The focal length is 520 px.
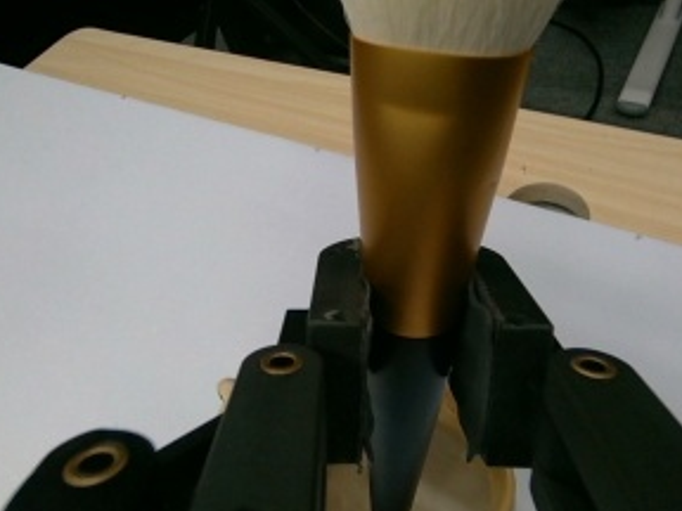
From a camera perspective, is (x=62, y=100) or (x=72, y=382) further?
(x=62, y=100)

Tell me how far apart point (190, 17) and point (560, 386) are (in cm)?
138.9

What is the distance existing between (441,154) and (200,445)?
0.159 ft

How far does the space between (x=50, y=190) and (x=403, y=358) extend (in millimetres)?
372

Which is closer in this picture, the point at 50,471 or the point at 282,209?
the point at 50,471

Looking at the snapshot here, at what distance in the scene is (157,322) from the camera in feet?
0.958

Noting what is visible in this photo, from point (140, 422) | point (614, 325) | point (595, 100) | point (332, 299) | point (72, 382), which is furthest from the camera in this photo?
point (595, 100)

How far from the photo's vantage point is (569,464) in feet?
0.200

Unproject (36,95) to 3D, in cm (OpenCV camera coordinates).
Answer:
(-26.9, -14.2, 45.6)

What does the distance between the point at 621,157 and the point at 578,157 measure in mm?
25

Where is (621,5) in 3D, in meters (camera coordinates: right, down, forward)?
(0.742, -0.660, 1.316)

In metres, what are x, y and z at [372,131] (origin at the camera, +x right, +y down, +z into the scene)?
(0.004, -0.016, 0.066)

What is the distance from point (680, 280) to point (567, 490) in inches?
8.64

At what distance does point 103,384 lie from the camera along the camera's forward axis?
279 mm

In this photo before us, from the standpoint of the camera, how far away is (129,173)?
370 mm

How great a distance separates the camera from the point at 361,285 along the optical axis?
0.274ft

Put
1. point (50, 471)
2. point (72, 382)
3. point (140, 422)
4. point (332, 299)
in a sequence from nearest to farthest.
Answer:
point (50, 471) → point (332, 299) → point (140, 422) → point (72, 382)

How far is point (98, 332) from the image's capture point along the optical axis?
0.298 metres

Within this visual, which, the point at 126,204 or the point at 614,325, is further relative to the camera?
the point at 126,204

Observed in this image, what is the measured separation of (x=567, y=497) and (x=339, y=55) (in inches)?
54.05

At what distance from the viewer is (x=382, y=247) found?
0.078 m

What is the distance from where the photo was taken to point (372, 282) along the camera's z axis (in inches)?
3.34

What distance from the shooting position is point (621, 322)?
233mm
